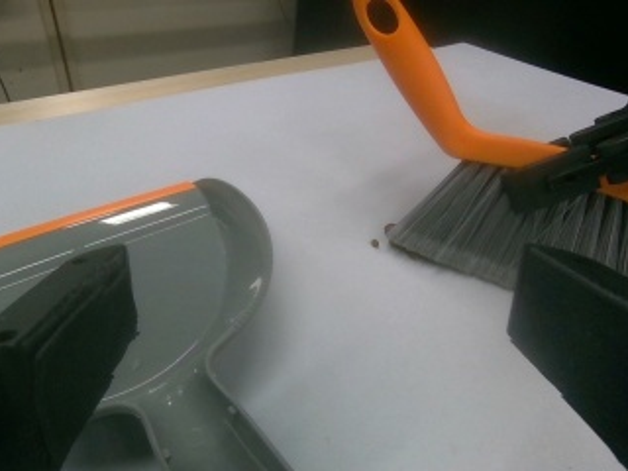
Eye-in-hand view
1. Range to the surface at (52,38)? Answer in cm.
115 centimeters
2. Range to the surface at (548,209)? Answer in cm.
24 centimeters
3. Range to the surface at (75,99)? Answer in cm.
40 centimeters
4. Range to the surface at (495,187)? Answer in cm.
25 centimeters
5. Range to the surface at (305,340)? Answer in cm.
20 centimeters
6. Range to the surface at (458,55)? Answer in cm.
60 centimeters
